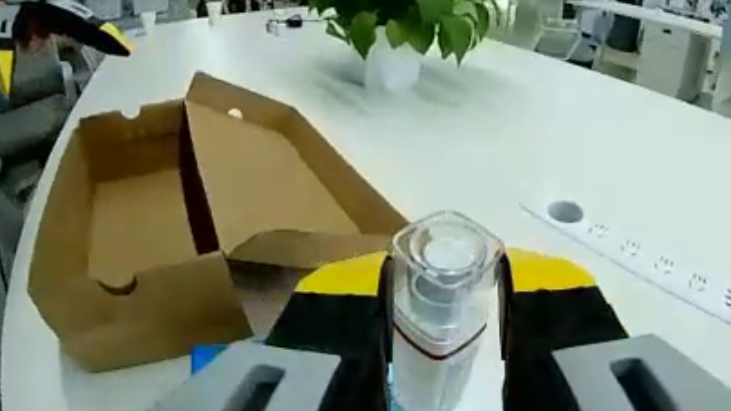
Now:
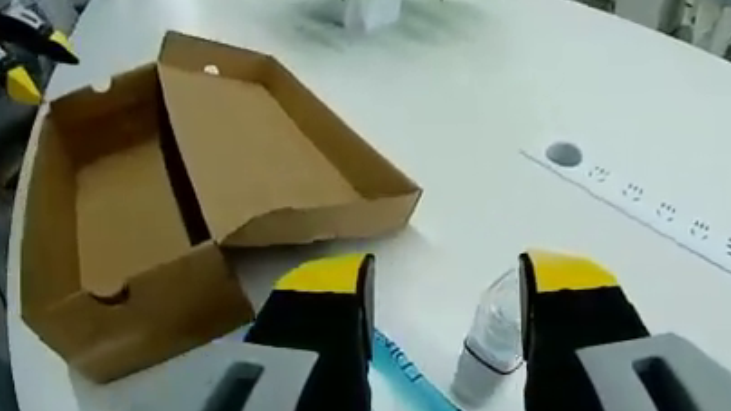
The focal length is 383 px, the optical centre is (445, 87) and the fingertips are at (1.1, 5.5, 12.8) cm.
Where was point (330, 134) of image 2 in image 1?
[340, 179]
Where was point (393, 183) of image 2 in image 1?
[392, 223]
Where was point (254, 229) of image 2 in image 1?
[260, 244]
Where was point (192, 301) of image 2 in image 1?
[194, 304]
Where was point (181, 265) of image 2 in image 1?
[188, 269]
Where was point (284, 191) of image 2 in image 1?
[292, 218]
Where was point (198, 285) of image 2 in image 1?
[201, 289]
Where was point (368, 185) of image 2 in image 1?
[368, 223]
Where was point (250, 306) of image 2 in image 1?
[246, 318]
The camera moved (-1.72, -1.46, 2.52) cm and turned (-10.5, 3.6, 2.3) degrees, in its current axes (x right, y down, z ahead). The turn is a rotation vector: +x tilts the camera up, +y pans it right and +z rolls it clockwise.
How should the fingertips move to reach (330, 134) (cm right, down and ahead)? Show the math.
In image 1: (340, 179)
Lens distortion: too large to triangulate
Estimated depth ≈ 35.6 cm
Right of the camera ≈ -11.2 cm
Down from the camera ≈ 4.6 cm
From the fingertips = (right, down, depth) - fingertips = (-11.2, 4.6, 35.6) - (1.1, 5.5, 12.8) = (-12.3, -0.9, 22.8) cm
If I closed now, would that point be between the fingertips? no
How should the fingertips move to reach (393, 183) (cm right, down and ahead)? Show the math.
In image 1: (392, 223)
Lens distortion: too large to triangulate
Estimated depth ≈ 29.9 cm
Right of the camera ≈ -4.2 cm
Down from the camera ≈ 7.7 cm
From the fingertips = (right, down, depth) - fingertips = (-4.2, 7.7, 29.9) - (1.1, 5.5, 12.8) = (-5.3, 2.2, 17.1) cm
If I closed now, would that point be between the fingertips? no
